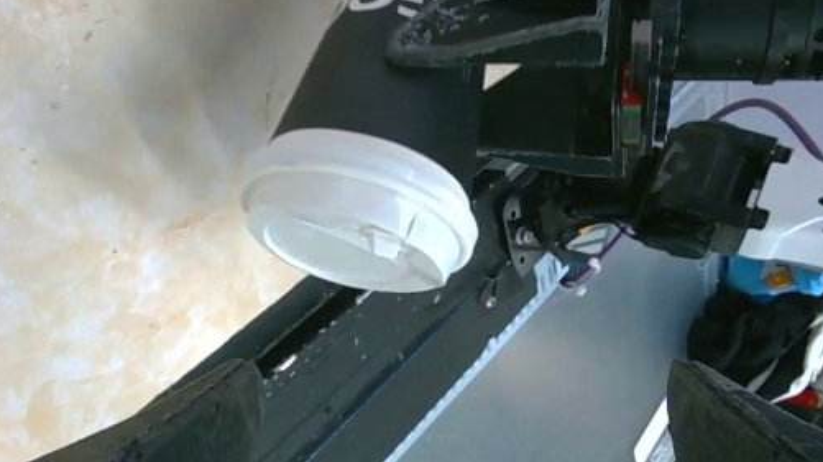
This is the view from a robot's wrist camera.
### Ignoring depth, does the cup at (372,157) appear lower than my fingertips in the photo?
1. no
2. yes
1.

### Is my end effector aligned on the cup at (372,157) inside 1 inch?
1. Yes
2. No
2.

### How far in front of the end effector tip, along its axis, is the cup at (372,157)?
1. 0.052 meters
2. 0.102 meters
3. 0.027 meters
2.

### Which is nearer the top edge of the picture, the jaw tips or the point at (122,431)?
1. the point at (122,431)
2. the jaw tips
2.

